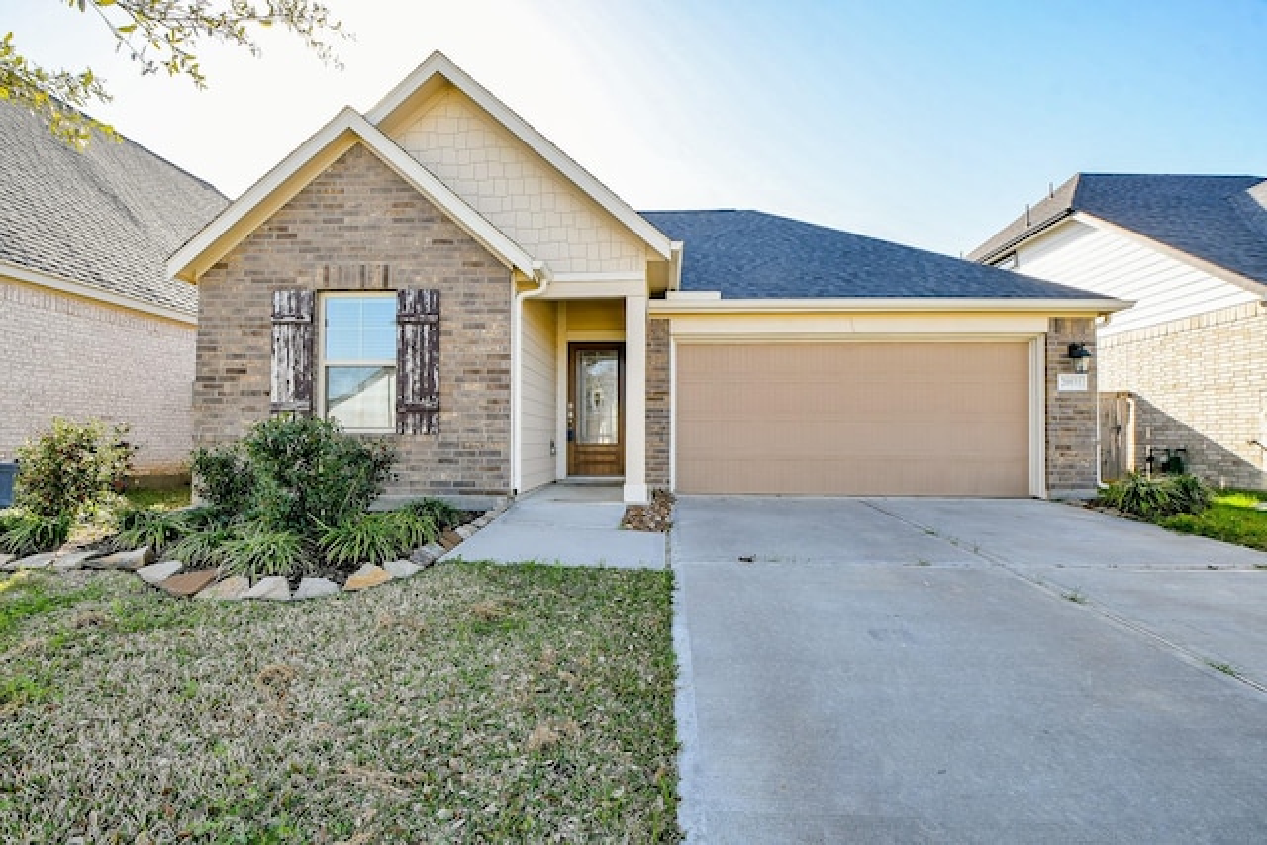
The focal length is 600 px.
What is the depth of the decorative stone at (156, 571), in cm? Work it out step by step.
Endpoints: (141, 579), (182, 564)
Real size ≈ 32.2 cm
Apparent size = sqrt((182 - 141)^2 + (579 - 564)^2) = 44 px
Distance = focal length * real size / apparent size = 600 * 32.2 / 44 = 439.1 cm
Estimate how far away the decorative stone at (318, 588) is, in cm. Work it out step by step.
Endpoints: (292, 594), (339, 588)
Real size ≈ 32.5 cm
Apparent size = sqrt((339 - 292)^2 + (594 - 588)^2) = 47 px
Distance = focal length * real size / apparent size = 600 * 32.5 / 47 = 414.9 cm
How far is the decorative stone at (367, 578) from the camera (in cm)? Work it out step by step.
Endpoints: (343, 587), (391, 575)
Real size ≈ 35.8 cm
Apparent size = sqrt((391 - 343)^2 + (587 - 575)^2) = 49 px
Distance = focal length * real size / apparent size = 600 * 35.8 / 49 = 438.4 cm
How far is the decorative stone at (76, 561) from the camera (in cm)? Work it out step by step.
Endpoints: (54, 560), (98, 554)
Real size ≈ 34.4 cm
Apparent size = sqrt((98 - 54)^2 + (560 - 554)^2) = 44 px
Distance = focal length * real size / apparent size = 600 * 34.4 / 44 = 469.1 cm
